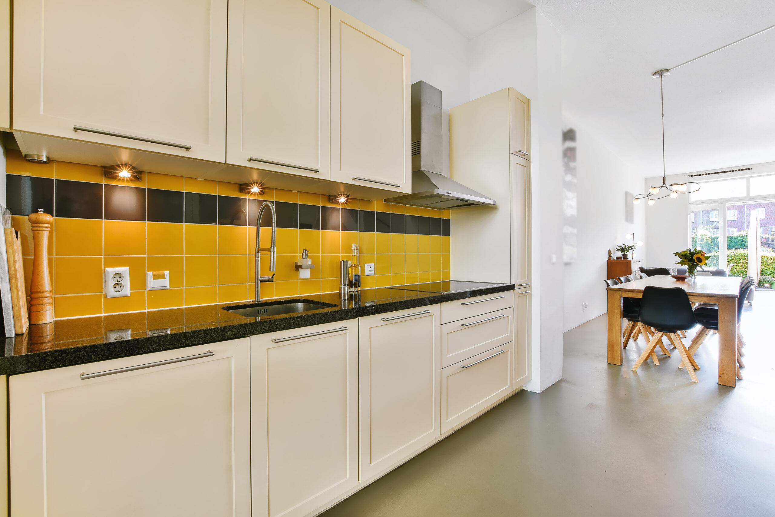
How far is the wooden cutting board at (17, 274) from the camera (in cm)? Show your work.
Edge pixels: (11, 228), (22, 333)
Physical span ~ 33.6 cm
Span in the image = sqrt((22 - 11)**2 + (333 - 228)**2) = 106 px
Focal length ~ 350 px
Distance = focal length * physical span / span in the image = 350 * 33.6 / 106 = 110.9 cm
